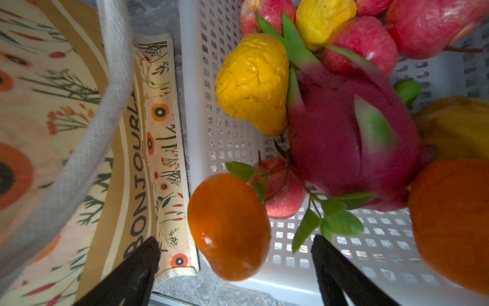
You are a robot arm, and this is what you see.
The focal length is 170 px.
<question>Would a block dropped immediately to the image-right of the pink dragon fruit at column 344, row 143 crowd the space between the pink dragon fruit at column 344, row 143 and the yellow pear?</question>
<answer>No</answer>
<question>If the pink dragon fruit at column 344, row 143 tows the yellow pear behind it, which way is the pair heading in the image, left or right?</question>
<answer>Right</answer>
